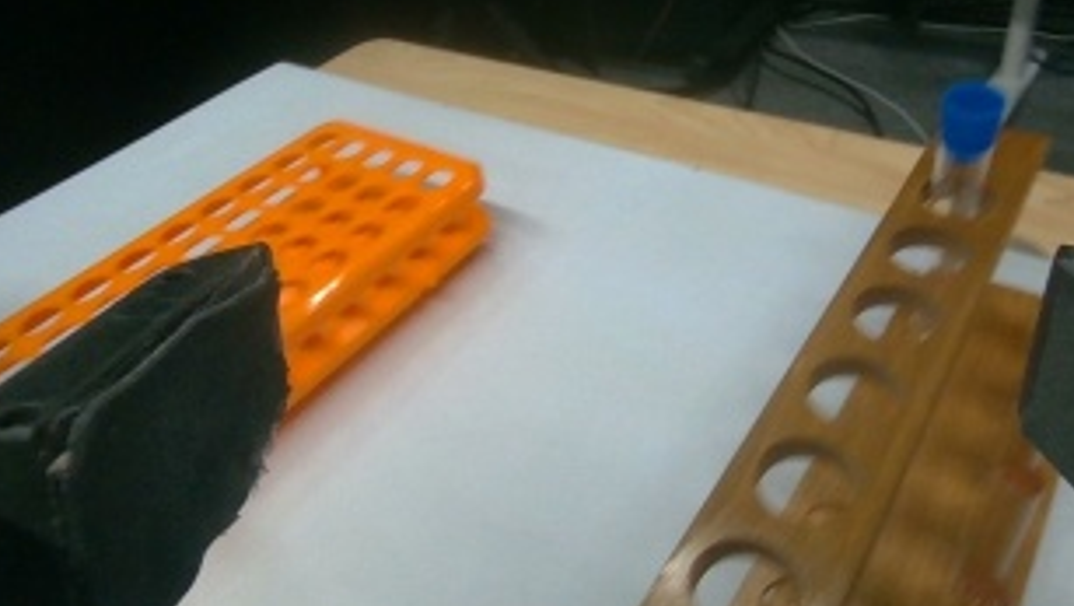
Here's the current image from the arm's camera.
In the real world, how long is the blue cap at (974, 99) in millimeters? No need to be exact.
Approximately 23 mm.
distance from camera to the blue cap at (974, 99) in millimeters? No need to be exact.
Approximately 213 mm.
